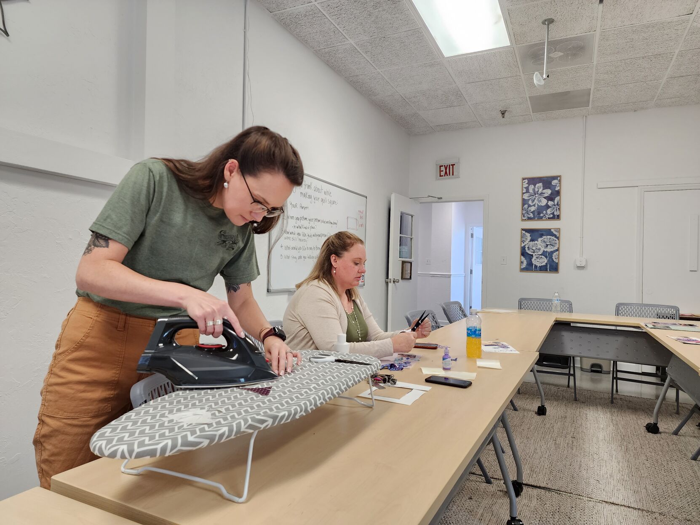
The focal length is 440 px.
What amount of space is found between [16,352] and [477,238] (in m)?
7.87

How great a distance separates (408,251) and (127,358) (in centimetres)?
483

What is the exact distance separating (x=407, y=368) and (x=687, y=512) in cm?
152

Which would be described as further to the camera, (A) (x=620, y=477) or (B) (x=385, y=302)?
(B) (x=385, y=302)

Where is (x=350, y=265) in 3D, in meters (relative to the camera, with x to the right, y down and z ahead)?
(0.00, 0.01, 2.04)

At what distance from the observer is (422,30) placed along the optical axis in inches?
131

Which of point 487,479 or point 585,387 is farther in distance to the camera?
point 585,387

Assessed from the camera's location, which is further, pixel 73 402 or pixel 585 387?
pixel 585 387

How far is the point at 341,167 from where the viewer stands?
4336 millimetres

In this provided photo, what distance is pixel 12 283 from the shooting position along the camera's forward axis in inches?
68.9

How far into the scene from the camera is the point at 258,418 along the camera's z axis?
28.7 inches

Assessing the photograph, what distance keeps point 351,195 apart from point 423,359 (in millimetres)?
2868

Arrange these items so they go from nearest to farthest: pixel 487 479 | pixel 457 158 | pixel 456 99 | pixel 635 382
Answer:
pixel 487 479
pixel 635 382
pixel 456 99
pixel 457 158

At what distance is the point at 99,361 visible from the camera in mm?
1030

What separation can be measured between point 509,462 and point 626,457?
71 cm

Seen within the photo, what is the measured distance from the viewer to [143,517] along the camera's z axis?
664 millimetres

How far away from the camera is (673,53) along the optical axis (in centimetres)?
363

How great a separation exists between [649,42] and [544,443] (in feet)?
10.4

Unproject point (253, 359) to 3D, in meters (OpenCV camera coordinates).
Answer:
(-0.21, 0.21, 0.95)

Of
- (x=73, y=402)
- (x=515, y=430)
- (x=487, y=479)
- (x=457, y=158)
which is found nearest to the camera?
(x=73, y=402)

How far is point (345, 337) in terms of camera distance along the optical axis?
1.53 m

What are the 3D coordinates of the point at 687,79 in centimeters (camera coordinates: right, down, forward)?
(314, -170, 409)

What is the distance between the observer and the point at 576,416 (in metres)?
3.26
